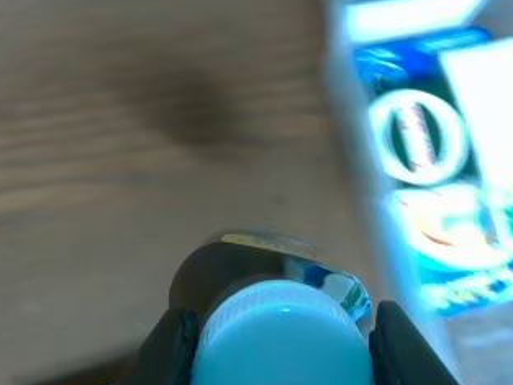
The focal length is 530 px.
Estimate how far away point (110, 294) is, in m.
0.33
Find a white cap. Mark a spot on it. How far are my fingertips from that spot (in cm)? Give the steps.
Where the fingertips would meet: pixel (261, 334), depth ≈ 9.5 cm
White cap: pixel (284, 367), depth ≈ 7.4 cm
Ahead = object depth − fingertip depth = 7.4 − 9.5 = -2.1 cm
Right of the fingertips ≈ 0.3 cm
Down from the fingertips ≈ -0.3 cm
Total distance = √(ahead² + right² + down²) = √((-2.1)² + 0.3² + (-0.3)²) = 2.1 cm
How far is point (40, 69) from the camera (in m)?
0.36
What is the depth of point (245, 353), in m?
0.07
